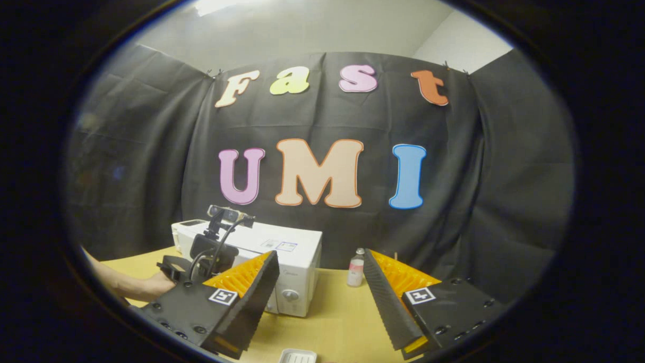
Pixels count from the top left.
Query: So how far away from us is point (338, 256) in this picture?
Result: Depth: 69.1 cm.
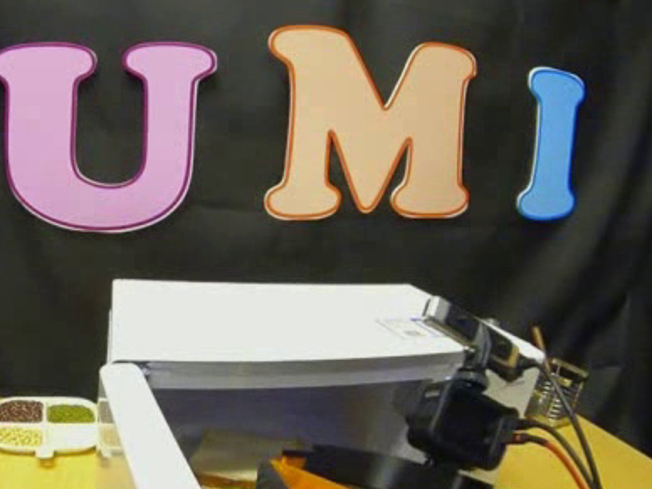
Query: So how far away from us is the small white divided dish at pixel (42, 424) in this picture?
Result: Depth: 56.1 cm.
